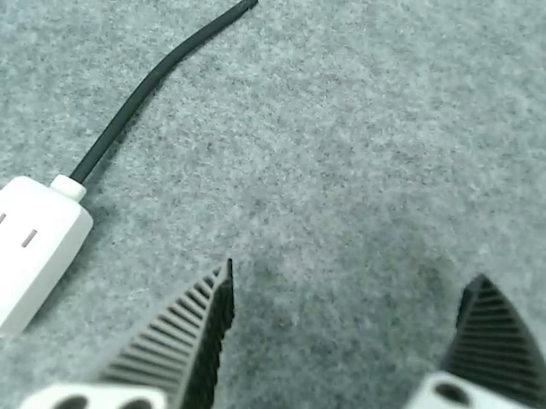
farther target (pixel x=407, y=104, pixel x=62, y=302) - Pixel x=407, y=104
farther target (pixel x=257, y=89, pixel x=319, y=310) - Pixel x=257, y=89
farther target (the black lead @ x=145, y=85, pixel x=2, y=356) - The black lead @ x=145, y=85
farther target (pixel x=227, y=292, pixel x=300, y=173) - Pixel x=300, y=173
line length the black lead @ x=145, y=85 to pixel x=319, y=310 - 12.3 centimetres
